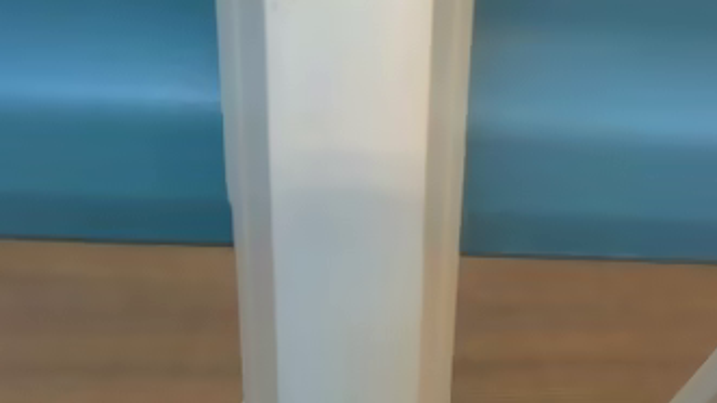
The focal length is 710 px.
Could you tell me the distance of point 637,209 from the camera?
102mm

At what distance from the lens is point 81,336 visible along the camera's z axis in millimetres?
374

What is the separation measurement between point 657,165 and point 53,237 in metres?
0.09

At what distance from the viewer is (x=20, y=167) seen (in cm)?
9.6

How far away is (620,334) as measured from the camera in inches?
16.09

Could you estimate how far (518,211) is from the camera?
10.1cm

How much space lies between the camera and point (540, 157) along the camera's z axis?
0.327 feet

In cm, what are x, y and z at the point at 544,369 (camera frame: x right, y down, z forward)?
(10.1, 9.1, 38.1)

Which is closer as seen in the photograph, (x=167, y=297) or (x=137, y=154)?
(x=137, y=154)

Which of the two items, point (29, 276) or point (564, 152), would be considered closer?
point (564, 152)

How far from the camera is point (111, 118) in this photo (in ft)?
0.31

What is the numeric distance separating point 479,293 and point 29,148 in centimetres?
36.5

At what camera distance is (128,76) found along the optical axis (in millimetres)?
96

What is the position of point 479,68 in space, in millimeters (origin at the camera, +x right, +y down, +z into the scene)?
(17, -18, 98)

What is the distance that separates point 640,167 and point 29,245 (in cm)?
41.6

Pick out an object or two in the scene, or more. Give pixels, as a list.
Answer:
- slim white pipette (345, 269)
